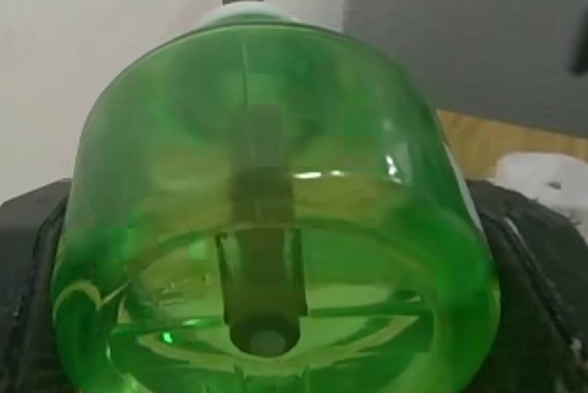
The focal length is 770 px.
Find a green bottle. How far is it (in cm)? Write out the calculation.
Position in the image: (273, 281)
Edge pixels: (55, 323), (451, 161)
Size in the image = √((451 - 55)² + (323 - 161)²) = 428 px
Real size ≈ 4.1 cm
Distance from the camera = focal length · real size / size in the image = 770 · 4.1 / 428 = 7.4 cm
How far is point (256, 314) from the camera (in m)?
0.07
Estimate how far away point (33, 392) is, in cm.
6.5
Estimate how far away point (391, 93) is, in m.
0.08
